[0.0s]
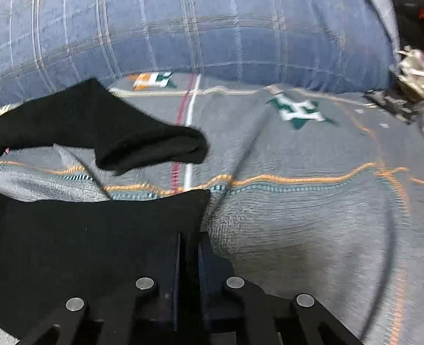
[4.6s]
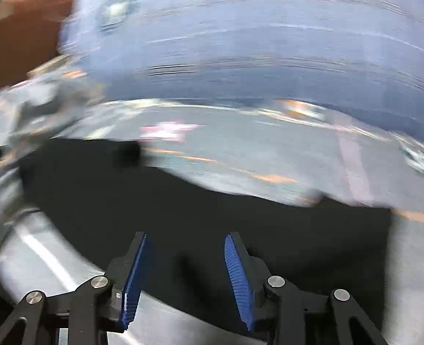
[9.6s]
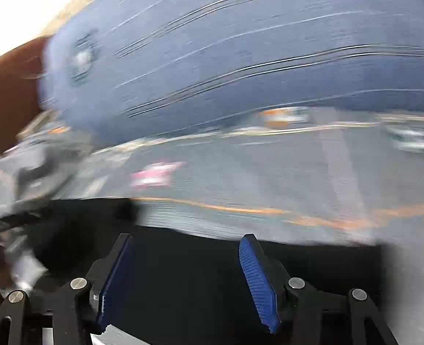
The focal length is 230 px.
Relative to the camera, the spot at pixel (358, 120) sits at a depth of 12.6 in.
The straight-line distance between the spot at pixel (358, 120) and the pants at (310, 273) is 11.3 in.
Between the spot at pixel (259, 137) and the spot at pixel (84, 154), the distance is 18.8 in.
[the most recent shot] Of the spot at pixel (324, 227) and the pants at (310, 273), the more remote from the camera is the spot at pixel (324, 227).
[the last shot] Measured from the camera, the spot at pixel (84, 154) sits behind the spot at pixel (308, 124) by 7.8 in.
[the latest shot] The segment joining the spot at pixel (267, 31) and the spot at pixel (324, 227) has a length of 14.4 in.
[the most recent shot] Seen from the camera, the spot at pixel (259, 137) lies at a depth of 14.6 in.
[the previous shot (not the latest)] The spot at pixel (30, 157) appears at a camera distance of 12.8 in.
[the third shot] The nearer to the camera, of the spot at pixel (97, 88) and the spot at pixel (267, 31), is the spot at pixel (267, 31).
